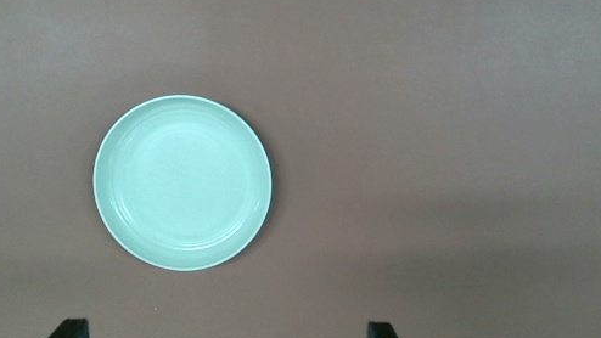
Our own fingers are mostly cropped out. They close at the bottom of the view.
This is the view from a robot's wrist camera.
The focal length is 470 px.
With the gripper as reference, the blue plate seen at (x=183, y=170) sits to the left.
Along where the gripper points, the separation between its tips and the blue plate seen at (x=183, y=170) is 38.0 centimetres.
